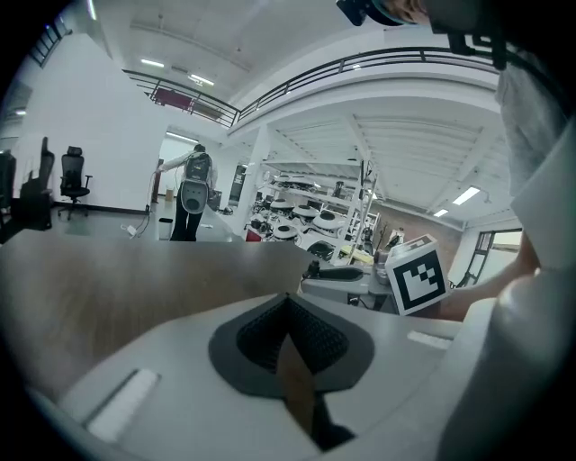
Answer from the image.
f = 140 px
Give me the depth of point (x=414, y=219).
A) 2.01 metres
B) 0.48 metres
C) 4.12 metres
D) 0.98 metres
C
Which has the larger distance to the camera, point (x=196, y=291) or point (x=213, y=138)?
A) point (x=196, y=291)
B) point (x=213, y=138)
B
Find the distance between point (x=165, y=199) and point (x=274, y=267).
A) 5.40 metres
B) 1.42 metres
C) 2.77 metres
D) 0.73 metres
A
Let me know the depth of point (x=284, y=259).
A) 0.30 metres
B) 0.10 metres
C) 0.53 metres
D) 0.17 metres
C
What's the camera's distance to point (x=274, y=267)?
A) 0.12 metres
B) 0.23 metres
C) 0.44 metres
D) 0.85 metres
C
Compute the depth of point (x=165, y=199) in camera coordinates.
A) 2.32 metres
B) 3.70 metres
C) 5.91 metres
B
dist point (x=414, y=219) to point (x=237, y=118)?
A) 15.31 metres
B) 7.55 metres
B
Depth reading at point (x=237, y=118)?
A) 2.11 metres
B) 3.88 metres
B
